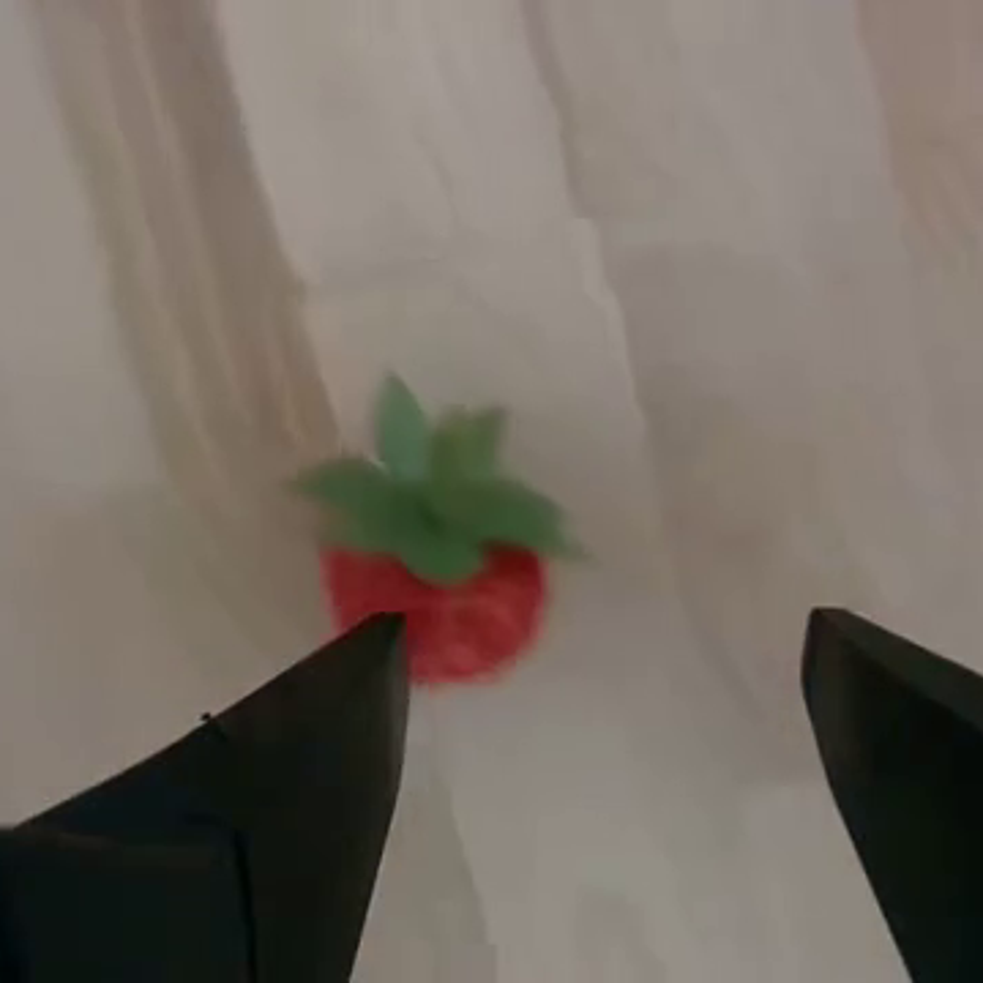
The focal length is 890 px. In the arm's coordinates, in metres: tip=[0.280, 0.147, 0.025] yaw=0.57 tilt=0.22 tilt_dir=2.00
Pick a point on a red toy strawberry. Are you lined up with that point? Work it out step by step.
Red toy strawberry: at (438, 558)
Where the gripper would land: (579, 584)
Offset right in the picture ~ -0.021 m
Offset up in the picture ~ 0.010 m
Picture right, in the arm's axes = (cos(yaw), sin(yaw)) = (cos(0.57), sin(0.57)) = (0.842, 0.540)
Picture up, in the arm's axes = (-sin(yaw), cos(yaw)) = (-0.540, 0.842)
Move = offset right * picture right + offset up * picture up = -0.021 * (0.842, 0.540) + 0.010 * (-0.540, 0.842) = (-0.023, -0.003) m
Goal = tip + move = (0.280, 0.147) + (-0.023, -0.003) = (0.257, 0.144) m
Distance to move = sqrt((-0.023)**2 + (-0.003)**2) = 0.023 m
Lined up (within 0.02 m)? 0.023 >= 0.02, so no
